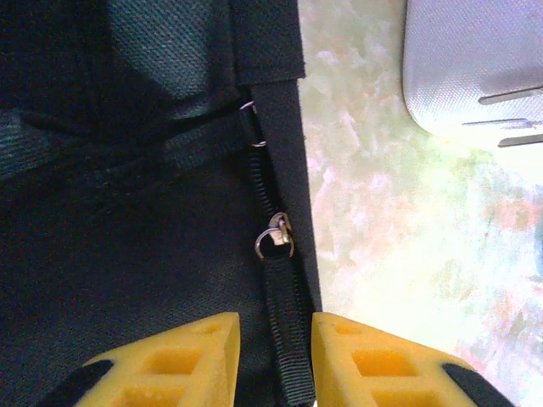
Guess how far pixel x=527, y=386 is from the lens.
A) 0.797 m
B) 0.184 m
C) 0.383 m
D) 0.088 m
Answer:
C
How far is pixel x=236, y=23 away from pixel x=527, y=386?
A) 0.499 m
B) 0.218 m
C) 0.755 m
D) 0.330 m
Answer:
A
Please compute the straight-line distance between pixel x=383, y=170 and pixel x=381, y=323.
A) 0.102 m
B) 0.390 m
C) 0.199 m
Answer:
A
